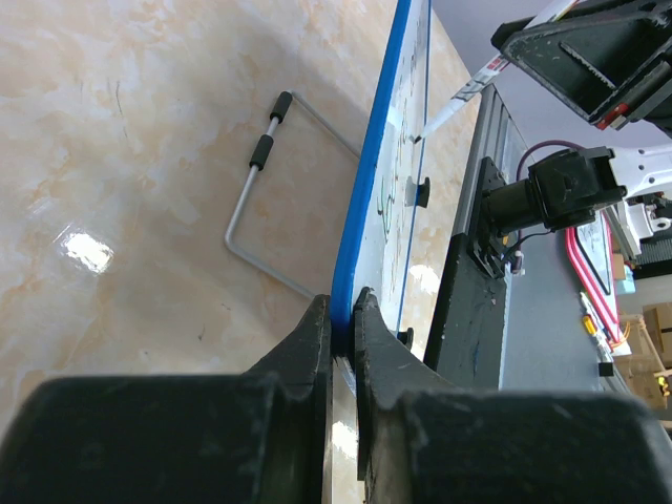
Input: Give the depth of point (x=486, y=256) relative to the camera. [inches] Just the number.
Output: 20.4
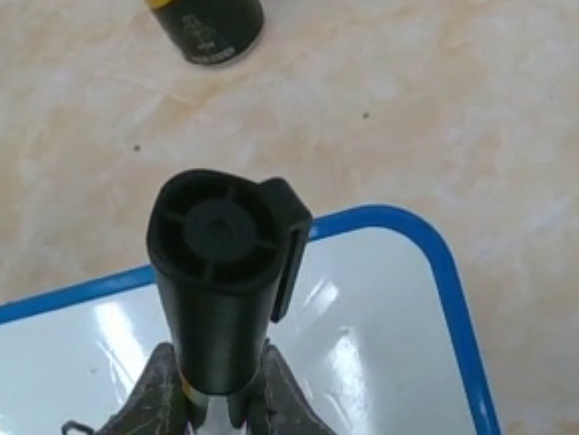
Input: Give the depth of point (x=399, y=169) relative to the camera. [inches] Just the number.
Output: 15.4
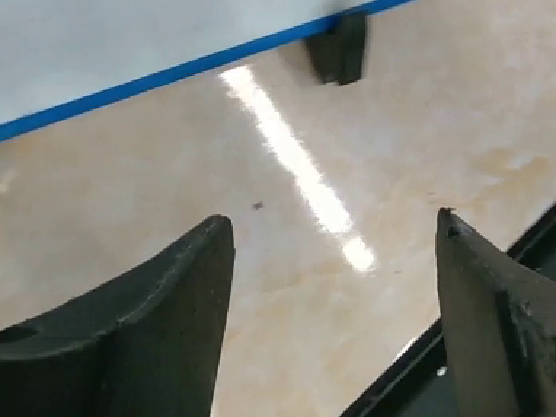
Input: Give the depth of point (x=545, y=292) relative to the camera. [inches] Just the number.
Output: 3.5
